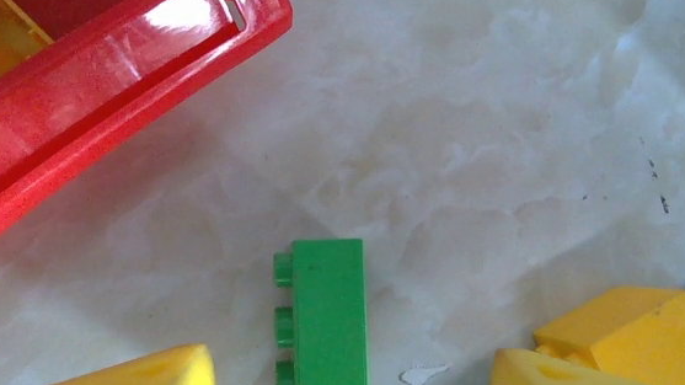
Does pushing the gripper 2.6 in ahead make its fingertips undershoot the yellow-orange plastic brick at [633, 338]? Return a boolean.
False
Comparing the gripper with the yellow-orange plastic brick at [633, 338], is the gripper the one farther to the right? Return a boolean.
False
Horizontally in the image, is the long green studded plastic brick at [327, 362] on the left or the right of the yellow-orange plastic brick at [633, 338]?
Left
